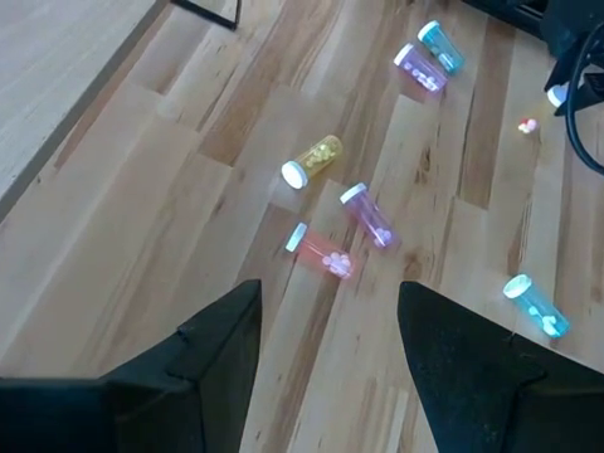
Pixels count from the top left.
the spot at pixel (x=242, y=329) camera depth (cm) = 8
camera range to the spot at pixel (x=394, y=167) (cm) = 43
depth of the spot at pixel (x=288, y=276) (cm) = 36
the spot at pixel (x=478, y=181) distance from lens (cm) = 45
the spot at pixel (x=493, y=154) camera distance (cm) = 47
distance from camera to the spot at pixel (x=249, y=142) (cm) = 40
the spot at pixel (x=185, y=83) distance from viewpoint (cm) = 41
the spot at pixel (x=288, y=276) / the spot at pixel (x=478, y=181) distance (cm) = 24
